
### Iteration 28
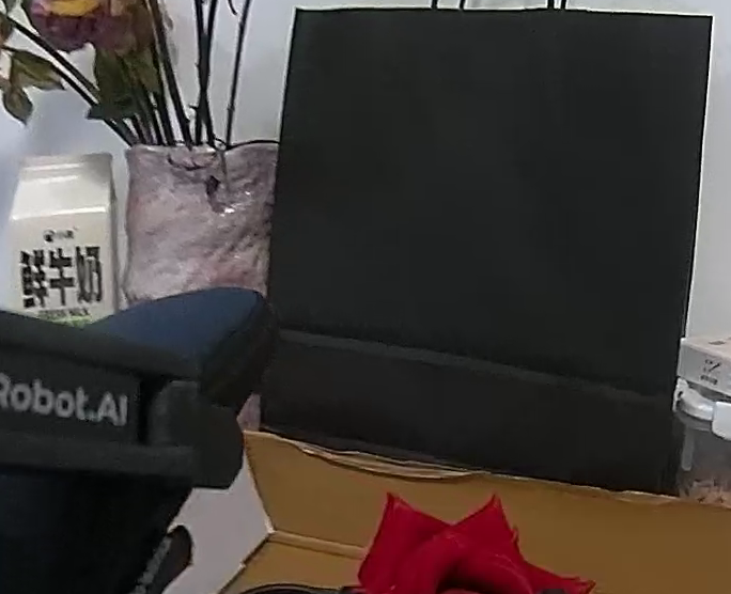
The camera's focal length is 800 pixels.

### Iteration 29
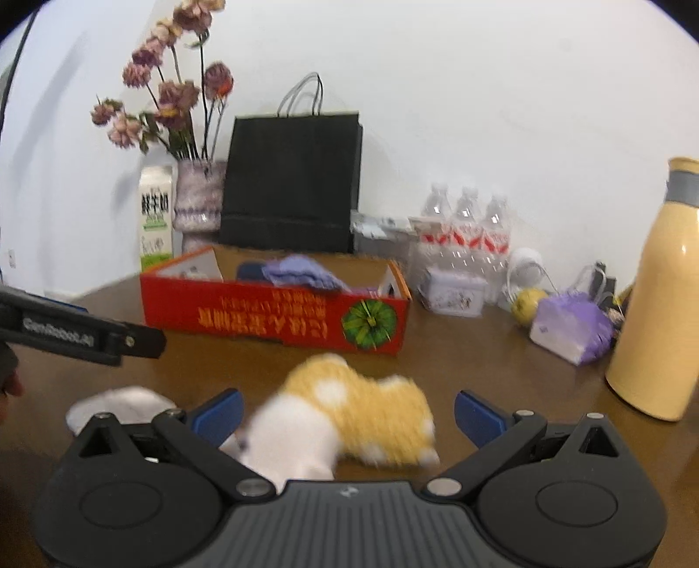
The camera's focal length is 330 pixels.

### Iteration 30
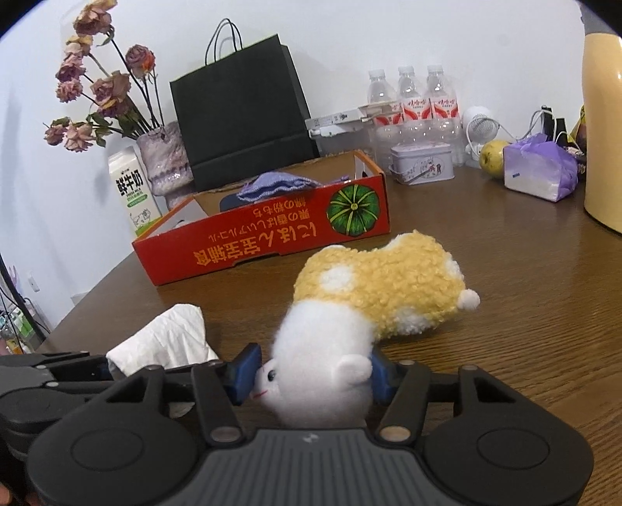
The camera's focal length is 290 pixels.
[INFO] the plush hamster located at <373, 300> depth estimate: 13 centimeters
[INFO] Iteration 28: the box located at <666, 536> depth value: 39 centimeters
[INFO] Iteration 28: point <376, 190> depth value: 46 centimeters
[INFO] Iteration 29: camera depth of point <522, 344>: 43 centimeters
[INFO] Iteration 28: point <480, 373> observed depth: 44 centimeters
